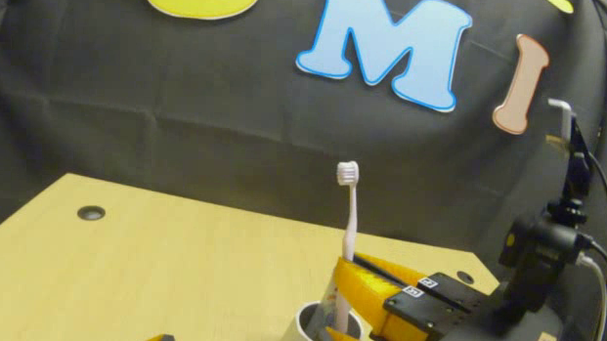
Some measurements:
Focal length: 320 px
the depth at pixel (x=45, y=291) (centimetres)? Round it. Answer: The depth is 30 centimetres.
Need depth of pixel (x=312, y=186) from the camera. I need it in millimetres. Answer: Pixel (x=312, y=186) sits about 788 millimetres away.
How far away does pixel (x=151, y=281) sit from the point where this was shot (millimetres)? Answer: It's roughly 414 millimetres from the lens.
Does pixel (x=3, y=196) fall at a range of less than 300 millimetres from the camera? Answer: No.
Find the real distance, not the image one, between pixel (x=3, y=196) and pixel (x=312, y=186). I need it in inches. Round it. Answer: Somewhere around 39 inches.
